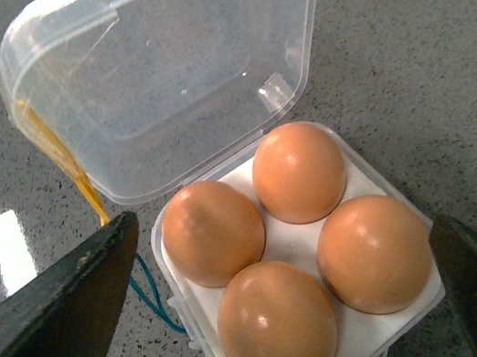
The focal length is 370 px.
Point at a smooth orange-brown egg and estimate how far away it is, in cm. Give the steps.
Location: (214, 237)
Opposite edges: (172, 260), (250, 202)
Size in the image = √((250 - 172)² + (260 - 202)²) = 97 px
Actual size ≈ 3.9 cm
Distance from the camera = focal length · actual size / size in the image = 370 · 3.9 / 97 = 14.9 cm
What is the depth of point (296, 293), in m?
0.115
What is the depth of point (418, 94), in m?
0.223
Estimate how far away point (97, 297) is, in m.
0.077
